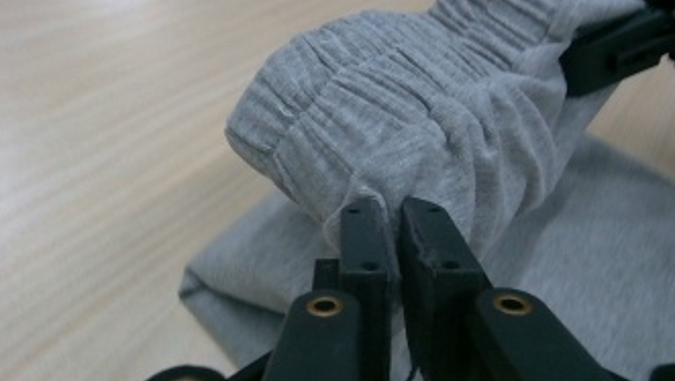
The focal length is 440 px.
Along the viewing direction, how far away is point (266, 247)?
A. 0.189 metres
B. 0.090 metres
A
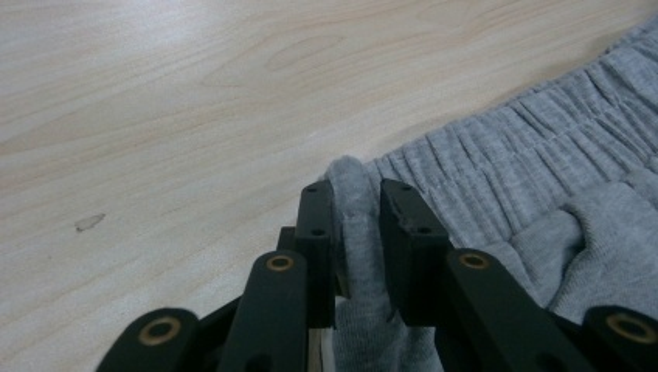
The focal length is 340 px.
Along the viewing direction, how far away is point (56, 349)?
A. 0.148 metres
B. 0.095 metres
B
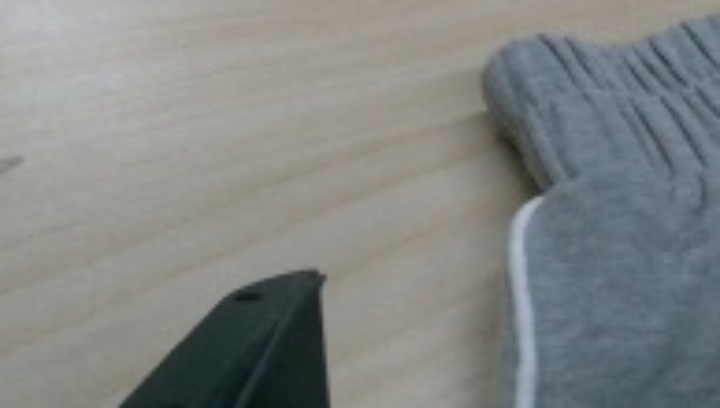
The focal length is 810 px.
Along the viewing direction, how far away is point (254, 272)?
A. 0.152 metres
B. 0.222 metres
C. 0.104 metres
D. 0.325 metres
A
